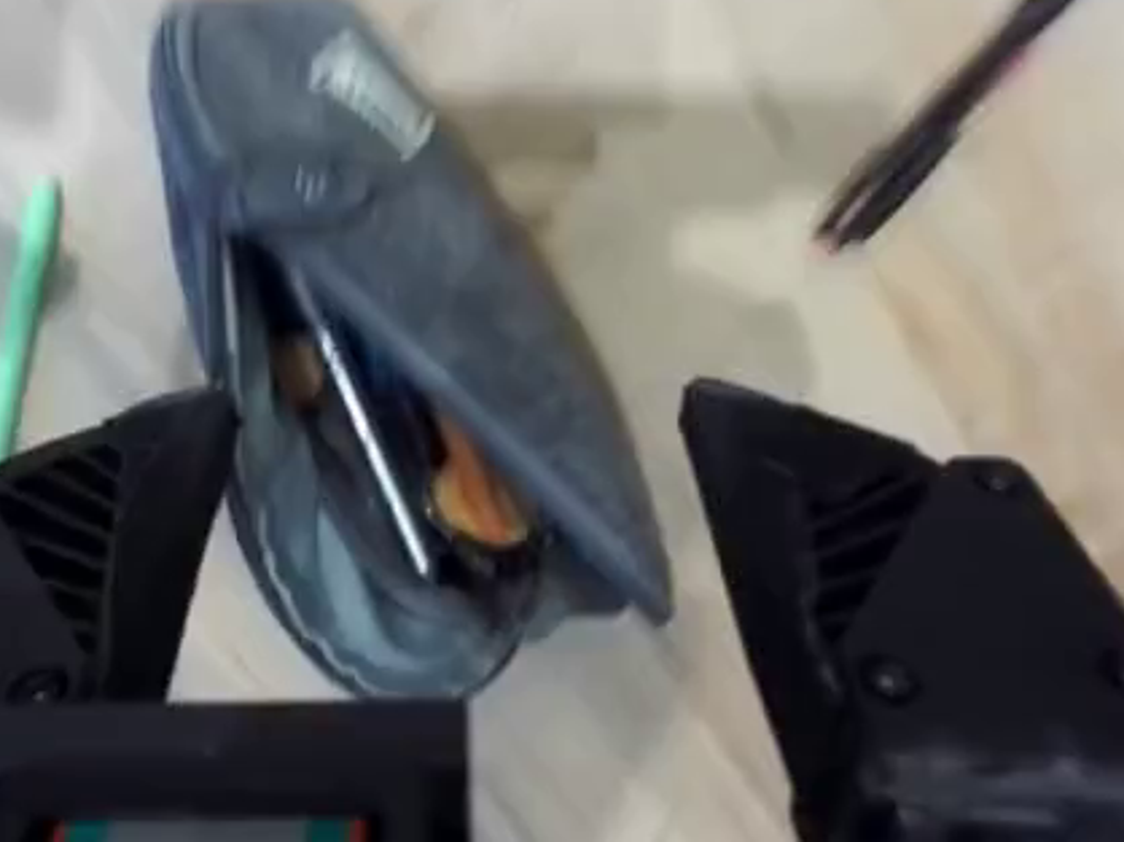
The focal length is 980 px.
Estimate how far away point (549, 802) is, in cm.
39.6
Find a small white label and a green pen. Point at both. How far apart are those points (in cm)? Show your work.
Small white label: pixel (348, 73), depth ≈ 28.6 cm
Green pen: pixel (1, 407), depth ≈ 35.7 cm
Difference in the image plane ≈ 16.8 cm
Depth difference = 35.7 - 28.6 = 7.1 cm
Straight-line distance = √(difference in the image plane² + depth difference²) = √(16.8² + 7.1²) = 18.2 cm
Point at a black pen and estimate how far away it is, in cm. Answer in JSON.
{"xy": [899, 165], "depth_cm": 32.6}
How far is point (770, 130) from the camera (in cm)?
33.2
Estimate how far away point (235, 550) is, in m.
0.375
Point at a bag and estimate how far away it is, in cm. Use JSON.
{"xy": [391, 340], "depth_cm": 25.5}
